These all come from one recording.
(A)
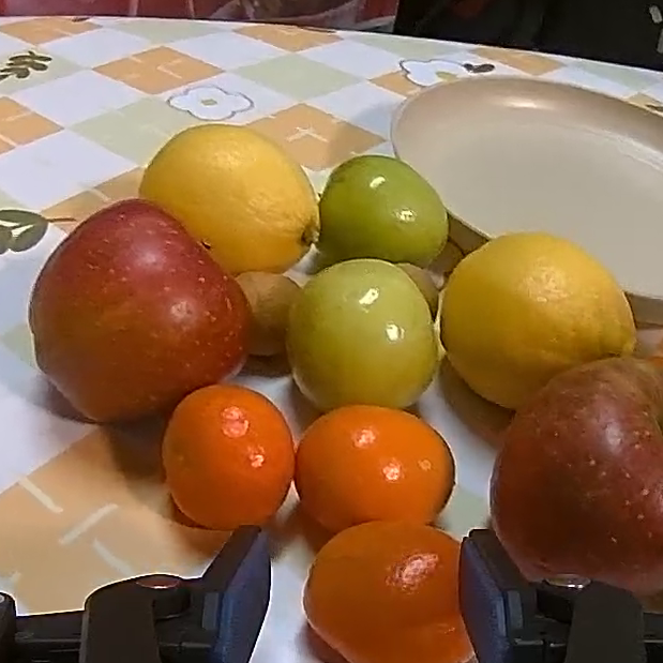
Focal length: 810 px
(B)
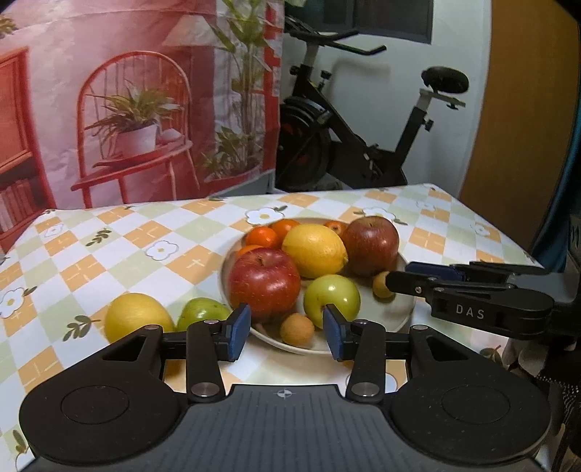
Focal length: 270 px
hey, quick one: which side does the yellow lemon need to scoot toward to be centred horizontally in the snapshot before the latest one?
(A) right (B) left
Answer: B
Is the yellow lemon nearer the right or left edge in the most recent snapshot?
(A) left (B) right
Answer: A
